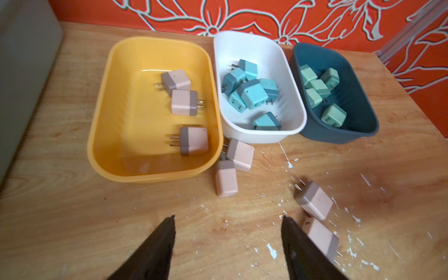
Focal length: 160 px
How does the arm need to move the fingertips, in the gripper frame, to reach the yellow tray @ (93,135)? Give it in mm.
left by 160 millimetres / up by 3 millimetres / forward by 105 millimetres
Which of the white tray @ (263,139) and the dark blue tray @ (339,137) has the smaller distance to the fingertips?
the white tray
